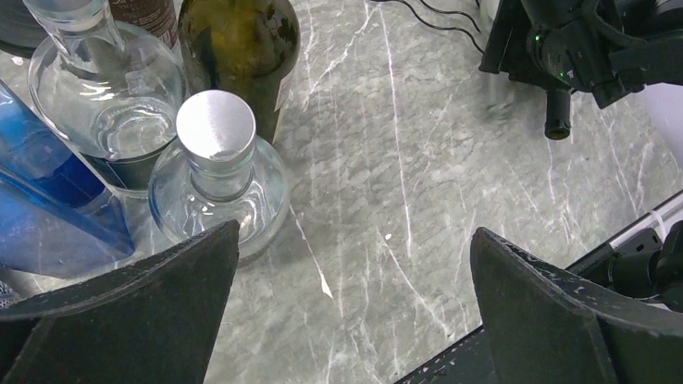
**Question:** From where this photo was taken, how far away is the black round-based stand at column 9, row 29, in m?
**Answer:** Around 0.364 m.

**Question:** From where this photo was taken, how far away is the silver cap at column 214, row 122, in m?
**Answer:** Around 0.171 m.

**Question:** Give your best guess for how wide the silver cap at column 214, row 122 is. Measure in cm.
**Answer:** Looks like 3.2 cm.

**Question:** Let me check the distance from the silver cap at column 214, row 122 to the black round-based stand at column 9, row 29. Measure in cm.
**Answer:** Just about 34.8 cm.

